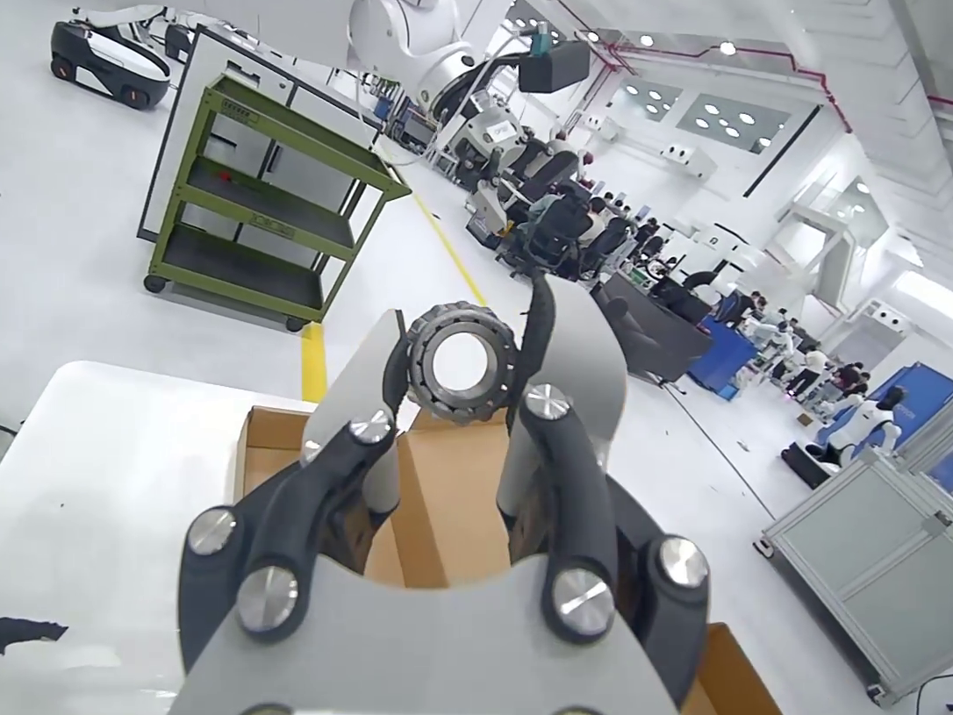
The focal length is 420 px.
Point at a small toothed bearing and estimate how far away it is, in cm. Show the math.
Location: (444, 320)
Edges: (461, 302), (463, 424)
Apparent size = √((463 − 461)² + (424 − 302)²) = 122 px
Real size ≈ 3.5 cm
Distance from the camera = focal length × real size ÷ apparent size = 420 × 3.5 ÷ 122 = 12.0 cm
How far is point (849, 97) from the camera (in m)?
4.523
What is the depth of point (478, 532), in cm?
50.7
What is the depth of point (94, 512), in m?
0.398
